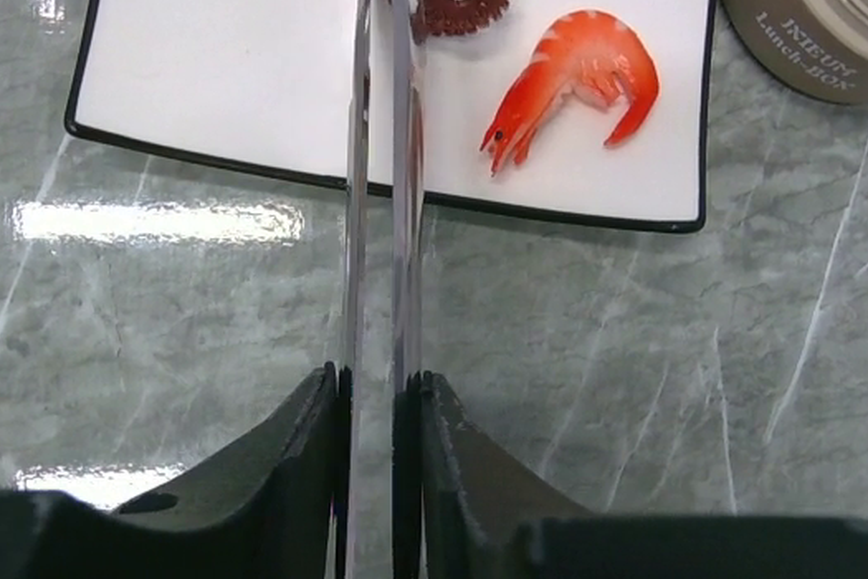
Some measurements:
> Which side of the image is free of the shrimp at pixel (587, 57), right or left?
left
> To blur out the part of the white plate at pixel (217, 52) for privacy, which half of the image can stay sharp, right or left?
right
